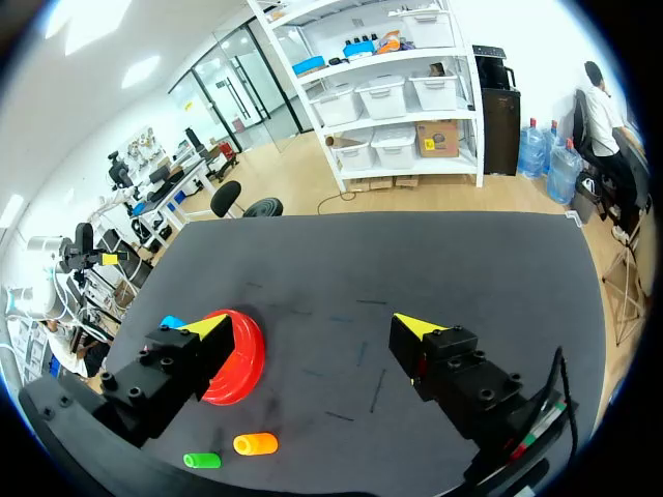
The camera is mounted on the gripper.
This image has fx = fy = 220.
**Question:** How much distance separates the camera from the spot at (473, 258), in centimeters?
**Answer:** 26.0 centimeters.

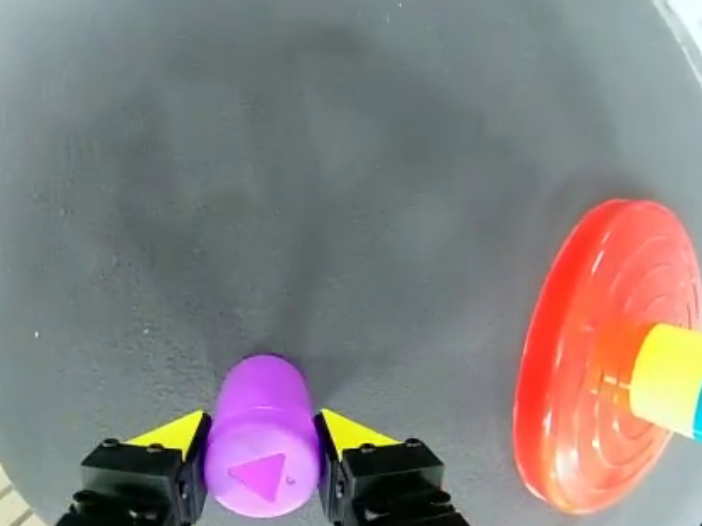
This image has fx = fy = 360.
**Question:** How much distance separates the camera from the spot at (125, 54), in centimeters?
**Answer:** 11.7 centimeters.

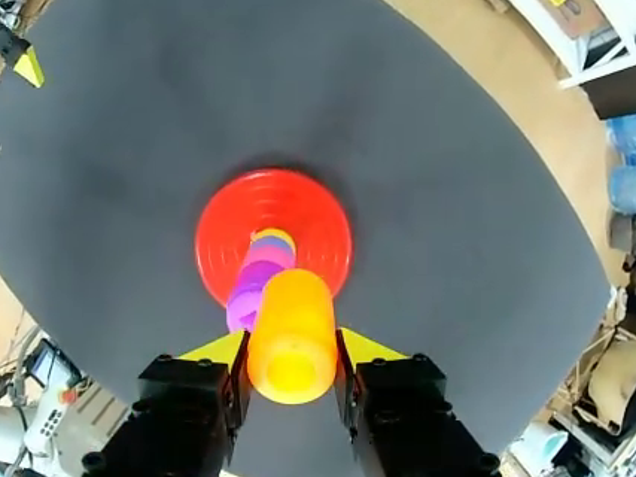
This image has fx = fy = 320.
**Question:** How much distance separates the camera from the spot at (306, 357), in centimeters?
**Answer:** 8.7 centimeters.

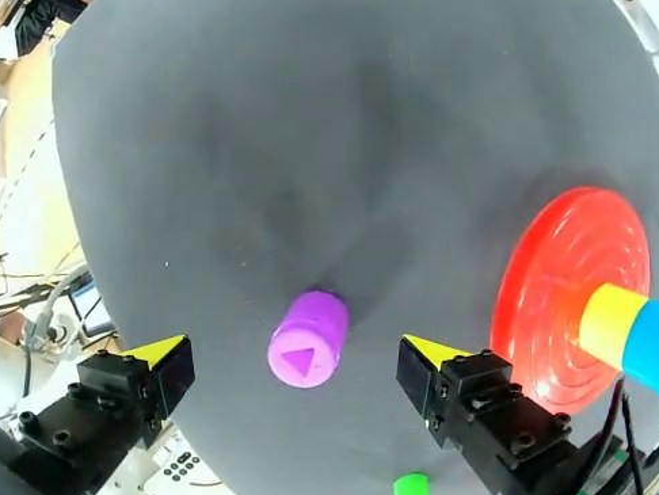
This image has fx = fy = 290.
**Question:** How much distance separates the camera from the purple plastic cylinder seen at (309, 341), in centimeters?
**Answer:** 11.2 centimeters.

